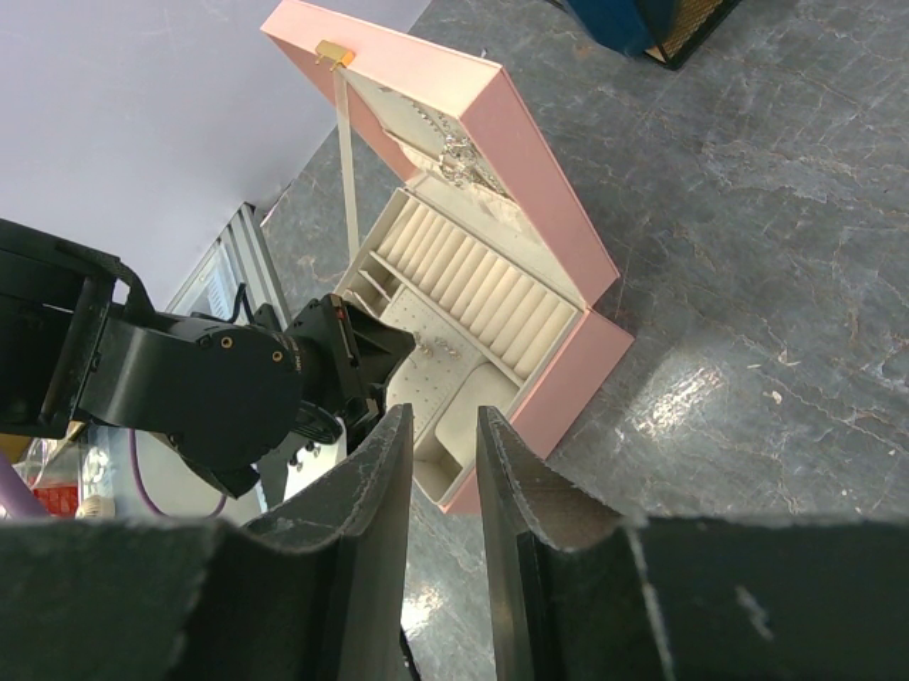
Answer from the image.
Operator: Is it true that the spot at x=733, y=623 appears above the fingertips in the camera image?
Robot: No.
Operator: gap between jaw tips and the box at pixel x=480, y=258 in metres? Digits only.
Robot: 0.293
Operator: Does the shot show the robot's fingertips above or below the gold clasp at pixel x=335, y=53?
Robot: Below.
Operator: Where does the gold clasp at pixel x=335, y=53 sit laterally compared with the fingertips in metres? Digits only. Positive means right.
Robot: -0.057
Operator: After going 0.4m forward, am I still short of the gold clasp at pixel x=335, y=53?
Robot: No.
